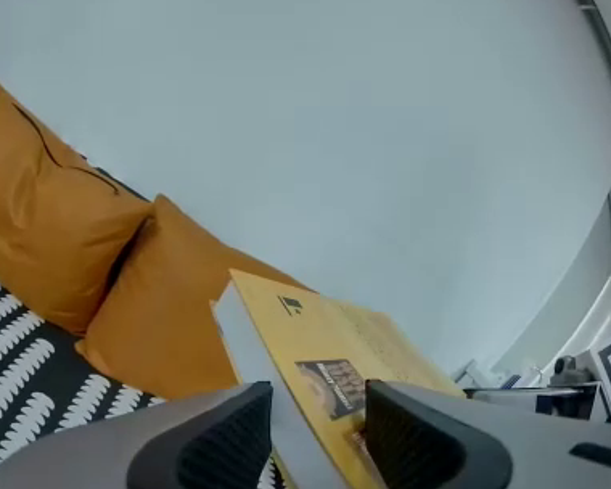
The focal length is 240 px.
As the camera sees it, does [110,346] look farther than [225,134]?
No

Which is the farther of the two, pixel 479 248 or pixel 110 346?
pixel 479 248

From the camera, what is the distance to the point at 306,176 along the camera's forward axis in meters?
0.582

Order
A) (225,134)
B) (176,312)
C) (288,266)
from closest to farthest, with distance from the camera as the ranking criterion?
(176,312) < (225,134) < (288,266)

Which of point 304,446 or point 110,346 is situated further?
point 110,346

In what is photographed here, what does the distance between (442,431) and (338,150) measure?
1.908 ft

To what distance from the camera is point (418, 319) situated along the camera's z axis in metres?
0.764

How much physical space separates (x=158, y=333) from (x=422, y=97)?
2.590 feet

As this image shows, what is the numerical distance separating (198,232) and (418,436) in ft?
1.702

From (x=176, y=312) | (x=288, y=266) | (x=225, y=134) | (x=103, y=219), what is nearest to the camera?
(x=103, y=219)

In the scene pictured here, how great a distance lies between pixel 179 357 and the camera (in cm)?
41.9

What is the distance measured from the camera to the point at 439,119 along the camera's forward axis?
1.763 ft

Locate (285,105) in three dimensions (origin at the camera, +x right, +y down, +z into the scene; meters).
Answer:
(-0.048, -0.318, 0.520)

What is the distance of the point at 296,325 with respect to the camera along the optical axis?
132mm

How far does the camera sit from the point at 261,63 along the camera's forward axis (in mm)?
479

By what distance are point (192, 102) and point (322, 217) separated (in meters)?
0.423

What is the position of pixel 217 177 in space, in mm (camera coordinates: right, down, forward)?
(-212, -163, 569)

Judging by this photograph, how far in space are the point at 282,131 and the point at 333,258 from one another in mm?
351

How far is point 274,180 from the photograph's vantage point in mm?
583

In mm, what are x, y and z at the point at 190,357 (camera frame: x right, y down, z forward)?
(-228, 218, 424)

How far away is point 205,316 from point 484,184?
2.637 feet

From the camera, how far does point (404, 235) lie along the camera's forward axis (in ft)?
2.134

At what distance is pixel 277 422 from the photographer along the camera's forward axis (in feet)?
0.317
